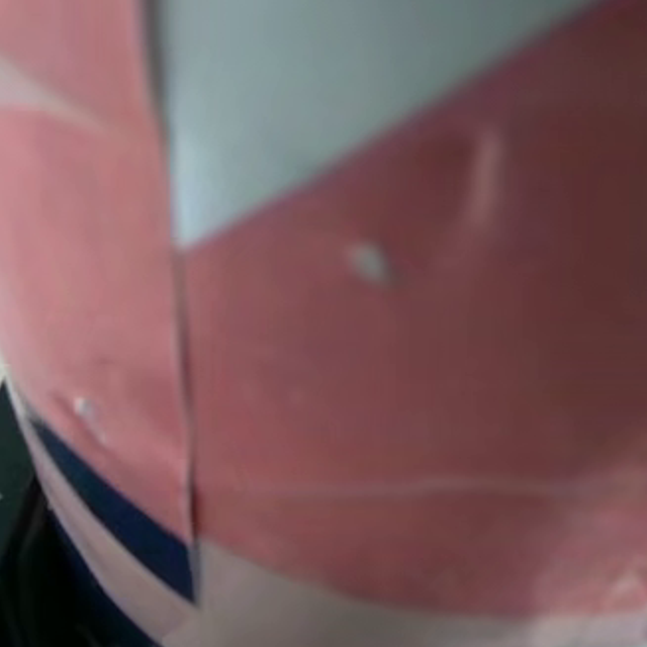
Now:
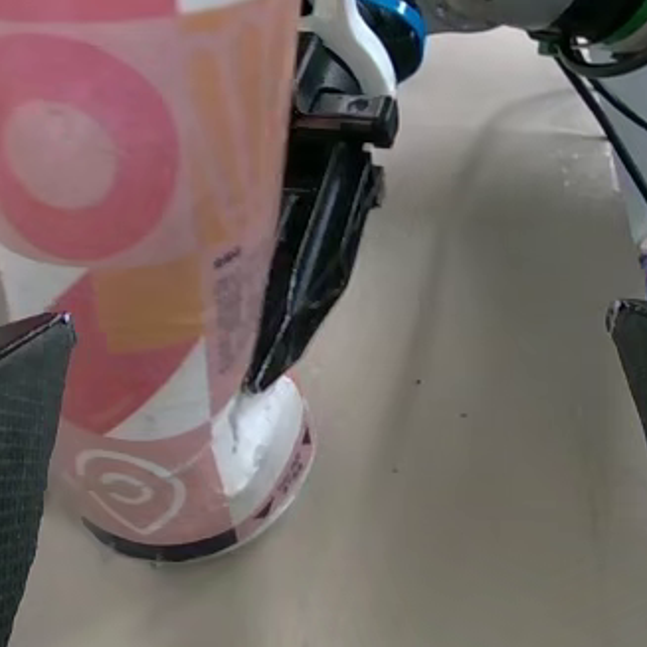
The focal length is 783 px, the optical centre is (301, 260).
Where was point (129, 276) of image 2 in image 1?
moved
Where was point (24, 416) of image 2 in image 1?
on the gripper
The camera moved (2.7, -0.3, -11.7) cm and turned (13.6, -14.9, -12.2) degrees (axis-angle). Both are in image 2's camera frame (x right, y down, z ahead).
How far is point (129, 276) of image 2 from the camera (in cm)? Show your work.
In image 1: it moved, so can't triangulate
Depth ~ 13.5 cm
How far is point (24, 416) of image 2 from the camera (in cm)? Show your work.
In image 1: it moves with the camera, so can't triangulate
Depth ~ 8.3 cm
